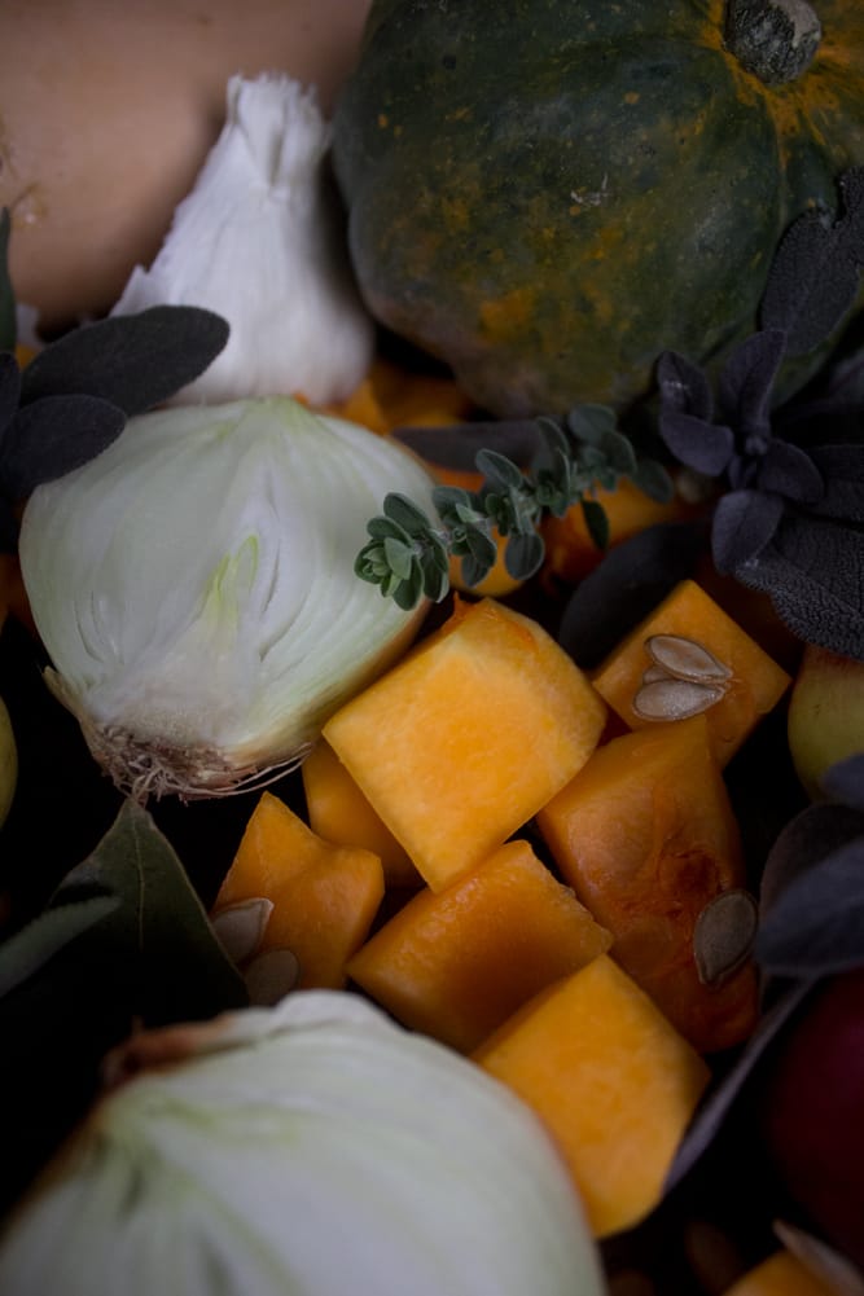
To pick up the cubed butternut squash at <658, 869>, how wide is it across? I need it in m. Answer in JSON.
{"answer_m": 0.030}
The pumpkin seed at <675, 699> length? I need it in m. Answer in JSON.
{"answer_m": 0.016}
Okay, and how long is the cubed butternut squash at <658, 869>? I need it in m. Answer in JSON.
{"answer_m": 0.059}
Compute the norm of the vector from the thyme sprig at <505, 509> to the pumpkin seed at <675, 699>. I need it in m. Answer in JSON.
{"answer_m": 0.047}
